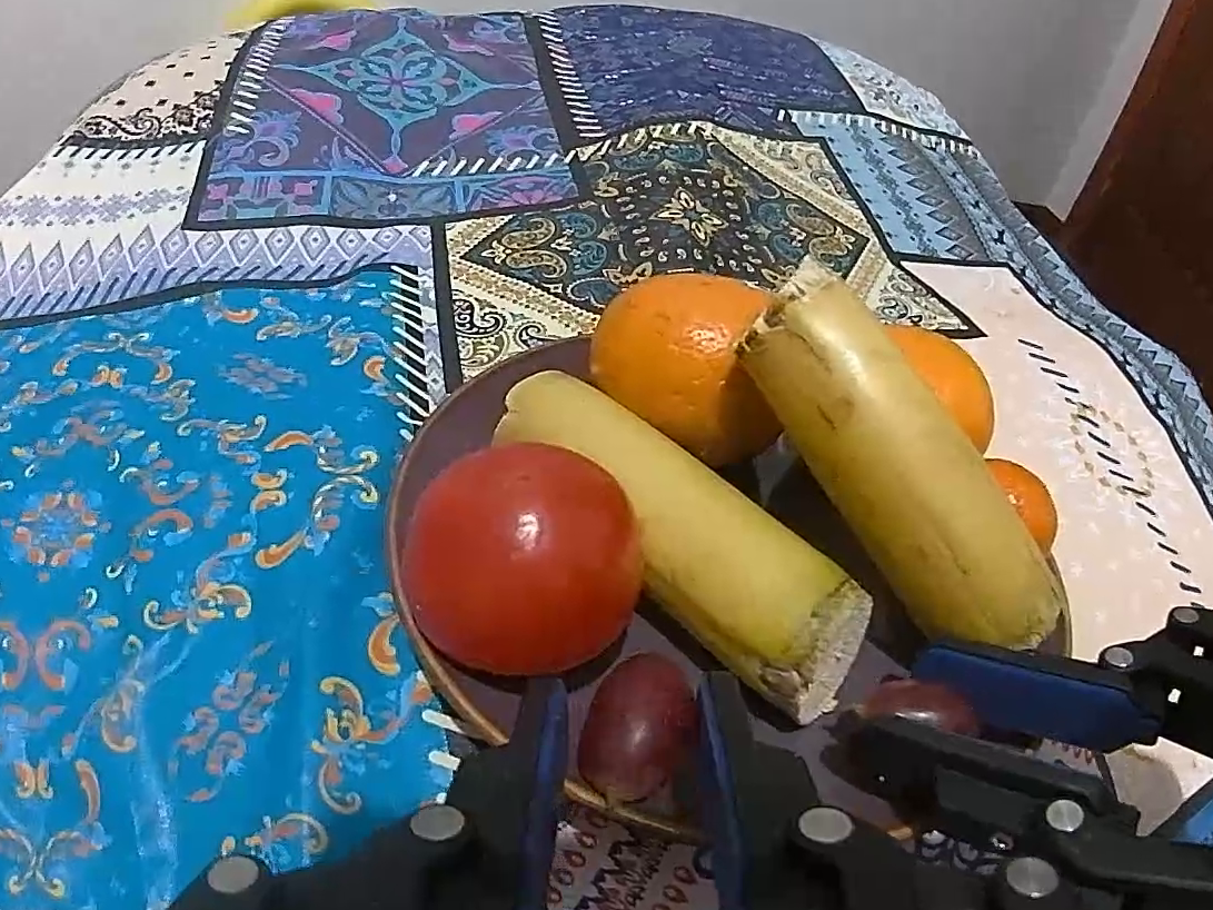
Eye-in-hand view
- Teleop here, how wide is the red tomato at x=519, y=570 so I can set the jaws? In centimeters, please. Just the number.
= 4.8
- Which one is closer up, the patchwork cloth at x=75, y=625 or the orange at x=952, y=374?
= patchwork cloth
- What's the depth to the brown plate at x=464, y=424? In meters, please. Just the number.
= 0.197
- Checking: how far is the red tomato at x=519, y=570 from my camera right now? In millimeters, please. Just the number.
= 125
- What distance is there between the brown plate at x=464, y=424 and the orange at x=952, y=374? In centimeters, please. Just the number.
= 15.0
